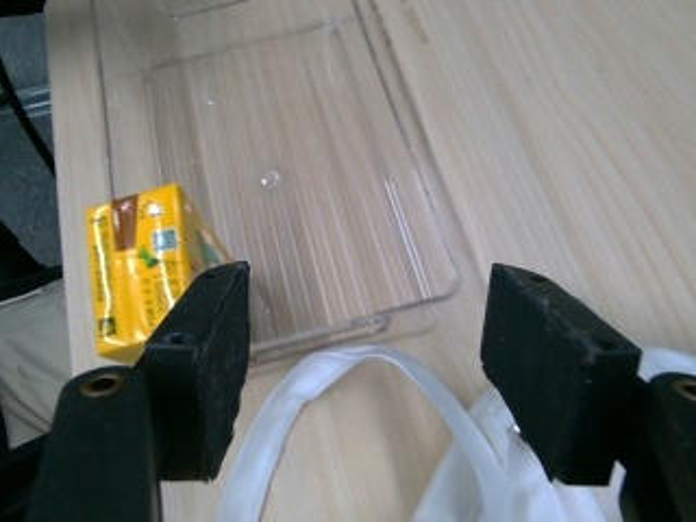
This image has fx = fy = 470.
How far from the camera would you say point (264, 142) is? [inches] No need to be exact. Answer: 13 in
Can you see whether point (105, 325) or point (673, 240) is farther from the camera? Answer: Point (673, 240)
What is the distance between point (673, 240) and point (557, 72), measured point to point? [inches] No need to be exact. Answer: 6 in
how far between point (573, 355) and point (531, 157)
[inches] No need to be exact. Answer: 11 in
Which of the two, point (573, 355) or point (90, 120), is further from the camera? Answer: Point (90, 120)
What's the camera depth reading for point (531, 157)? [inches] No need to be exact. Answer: 13 in
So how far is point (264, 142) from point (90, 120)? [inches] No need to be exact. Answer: 5 in
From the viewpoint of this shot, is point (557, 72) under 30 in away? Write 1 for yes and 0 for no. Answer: 1
